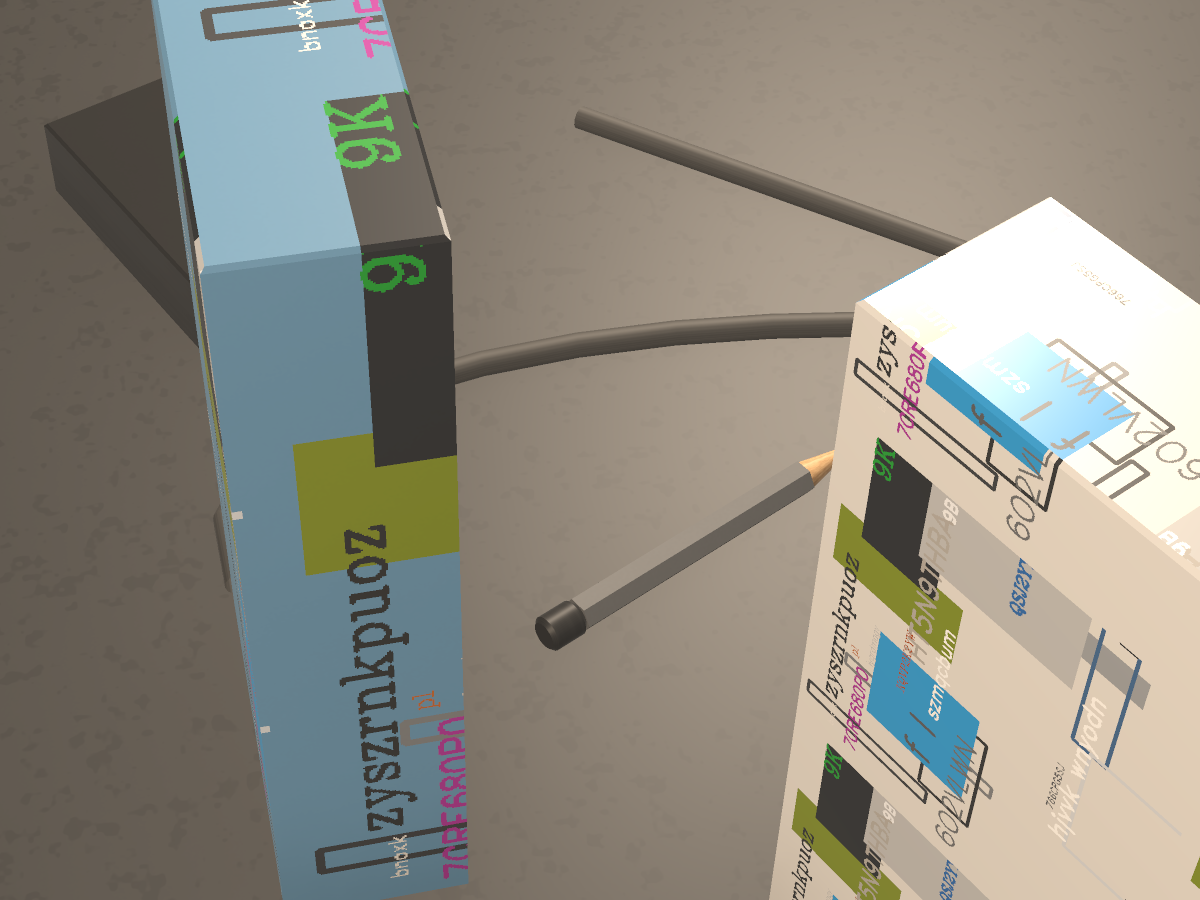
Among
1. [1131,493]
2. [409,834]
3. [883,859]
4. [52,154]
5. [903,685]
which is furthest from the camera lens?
[52,154]

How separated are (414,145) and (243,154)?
0.03 meters

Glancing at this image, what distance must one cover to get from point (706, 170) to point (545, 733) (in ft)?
0.62

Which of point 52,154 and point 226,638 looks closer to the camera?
point 226,638

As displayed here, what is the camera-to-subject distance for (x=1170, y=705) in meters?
0.33

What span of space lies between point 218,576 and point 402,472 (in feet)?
0.52

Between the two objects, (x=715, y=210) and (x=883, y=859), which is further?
(x=715, y=210)

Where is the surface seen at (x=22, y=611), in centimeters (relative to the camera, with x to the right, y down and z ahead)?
(-12.8, 3.6, 51.0)

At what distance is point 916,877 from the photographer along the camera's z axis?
407mm

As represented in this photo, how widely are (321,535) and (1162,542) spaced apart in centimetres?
14.0

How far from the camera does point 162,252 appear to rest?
1.837 ft

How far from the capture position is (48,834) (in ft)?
1.54

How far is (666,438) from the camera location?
552mm

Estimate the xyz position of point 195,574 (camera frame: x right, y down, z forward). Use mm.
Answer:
(-91, 28, 519)

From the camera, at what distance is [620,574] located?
1.679 ft

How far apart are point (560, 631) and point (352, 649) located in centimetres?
10.5

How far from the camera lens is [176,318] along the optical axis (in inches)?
22.54

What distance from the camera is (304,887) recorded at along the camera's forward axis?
45.1 cm

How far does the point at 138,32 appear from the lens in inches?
25.93

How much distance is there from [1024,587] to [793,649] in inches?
6.71

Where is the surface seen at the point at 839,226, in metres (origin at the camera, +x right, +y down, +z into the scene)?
(0.063, -0.059, 0.608)

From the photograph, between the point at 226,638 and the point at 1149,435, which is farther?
the point at 226,638

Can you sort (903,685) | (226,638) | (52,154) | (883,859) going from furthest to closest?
(52,154) → (226,638) → (883,859) → (903,685)
